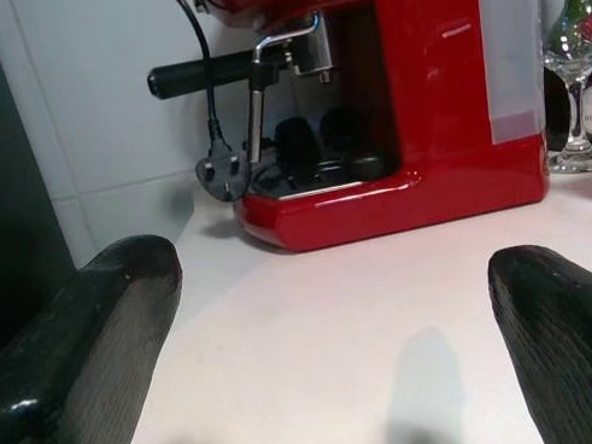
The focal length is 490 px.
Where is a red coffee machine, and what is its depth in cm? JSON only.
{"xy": [410, 16], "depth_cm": 33.7}
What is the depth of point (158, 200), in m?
0.612
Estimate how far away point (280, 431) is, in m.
0.192
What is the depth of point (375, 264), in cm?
33.0
